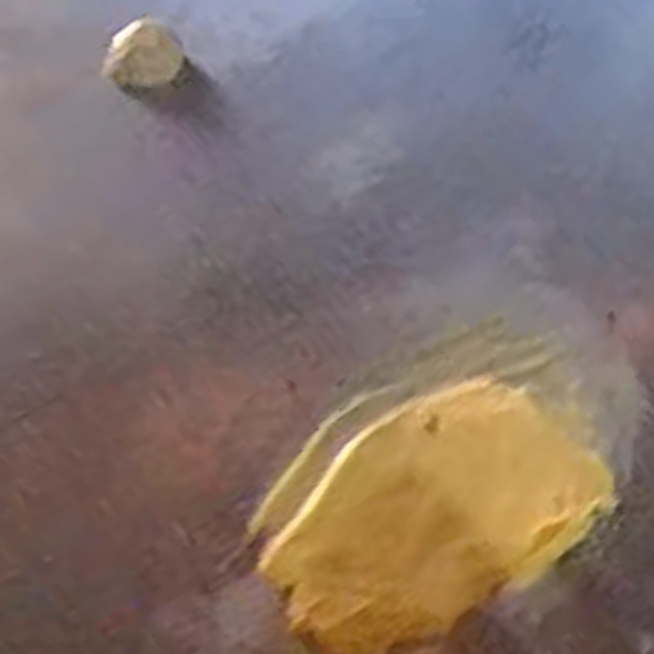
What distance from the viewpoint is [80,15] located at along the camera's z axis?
0.768 meters

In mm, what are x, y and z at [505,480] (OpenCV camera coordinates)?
(77, 66, 600)

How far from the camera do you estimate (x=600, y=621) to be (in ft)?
1.885

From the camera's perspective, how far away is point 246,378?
67.0 centimetres

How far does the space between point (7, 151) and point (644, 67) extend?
334 millimetres

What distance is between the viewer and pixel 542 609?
0.578 metres

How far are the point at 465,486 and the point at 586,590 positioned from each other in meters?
0.067

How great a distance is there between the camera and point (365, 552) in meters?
0.586

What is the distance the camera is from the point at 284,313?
0.665 meters

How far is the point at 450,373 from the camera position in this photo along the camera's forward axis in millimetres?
629

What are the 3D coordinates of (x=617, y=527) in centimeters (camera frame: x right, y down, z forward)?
(12.4, 8.6, 59.2)

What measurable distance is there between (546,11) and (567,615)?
0.350 metres

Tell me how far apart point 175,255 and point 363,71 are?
15.1cm

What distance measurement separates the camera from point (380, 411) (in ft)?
2.039

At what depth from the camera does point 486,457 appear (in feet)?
1.988

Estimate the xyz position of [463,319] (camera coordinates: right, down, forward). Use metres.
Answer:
(0.064, -0.003, 0.656)
